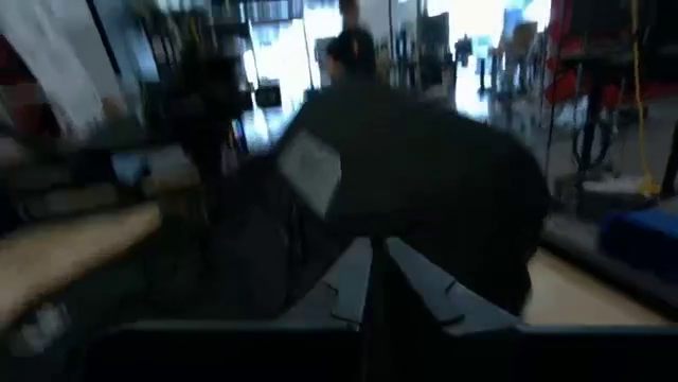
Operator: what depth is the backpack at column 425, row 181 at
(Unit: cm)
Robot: 21.4 centimeters.
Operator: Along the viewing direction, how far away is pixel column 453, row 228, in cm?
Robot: 20.8 centimeters.
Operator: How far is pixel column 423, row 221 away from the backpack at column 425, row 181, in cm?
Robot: 2.4 centimeters.
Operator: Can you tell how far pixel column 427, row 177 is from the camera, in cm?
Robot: 21.4 centimeters.
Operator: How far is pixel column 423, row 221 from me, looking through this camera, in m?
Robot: 0.211 meters.
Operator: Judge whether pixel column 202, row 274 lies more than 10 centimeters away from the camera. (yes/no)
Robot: Yes.
